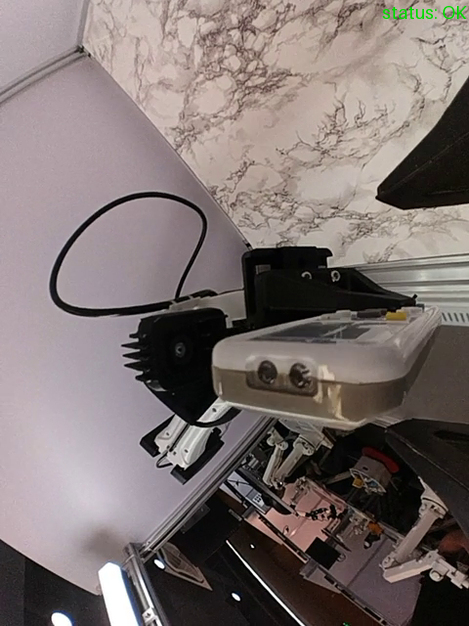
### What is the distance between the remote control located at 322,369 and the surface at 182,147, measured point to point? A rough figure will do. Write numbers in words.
six hundred fifty-nine millimetres

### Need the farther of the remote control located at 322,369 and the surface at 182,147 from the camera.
the surface at 182,147

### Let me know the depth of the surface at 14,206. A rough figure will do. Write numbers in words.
five hundred seventy-six millimetres

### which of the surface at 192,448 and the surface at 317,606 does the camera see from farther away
the surface at 317,606

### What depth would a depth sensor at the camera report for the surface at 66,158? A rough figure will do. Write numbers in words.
six hundred sixteen millimetres

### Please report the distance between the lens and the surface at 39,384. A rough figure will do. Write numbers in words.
six hundred eight millimetres

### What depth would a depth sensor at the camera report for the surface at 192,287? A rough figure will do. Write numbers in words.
seven hundred thirty-nine millimetres

